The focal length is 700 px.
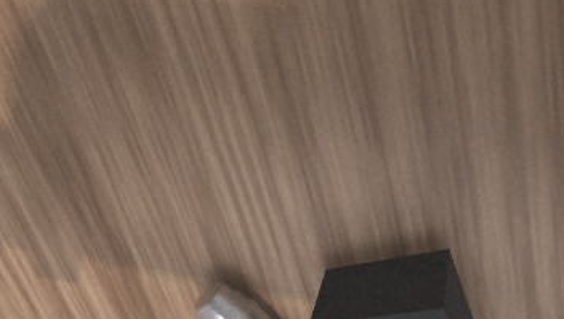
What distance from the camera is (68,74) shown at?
0.118 meters

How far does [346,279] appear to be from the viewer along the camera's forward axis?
0.395 feet

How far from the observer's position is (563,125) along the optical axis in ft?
0.336

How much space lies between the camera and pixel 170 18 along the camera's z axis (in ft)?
0.356

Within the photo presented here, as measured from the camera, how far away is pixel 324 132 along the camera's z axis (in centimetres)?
11.2

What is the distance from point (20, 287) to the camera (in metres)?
0.149

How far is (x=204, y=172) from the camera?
121 millimetres

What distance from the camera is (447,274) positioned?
11.2 cm
